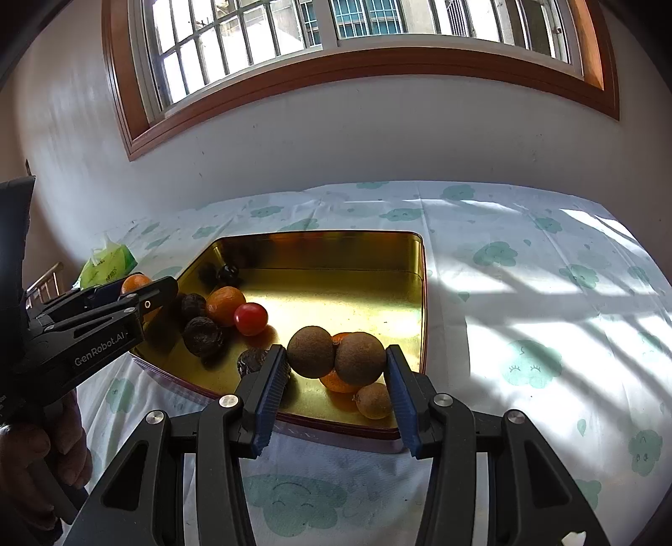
Can you estimate how far the red tomato at (250, 318) is from the point at (363, 317) (centimetres)? No need to be exact.
approximately 10 centimetres
Can you see whether the point at (158, 152) or the red tomato at (250, 318) is farther from the camera?
the point at (158, 152)
Depth to the point at (501, 309), please. [centimetres] No need to be exact.
approximately 20 centimetres
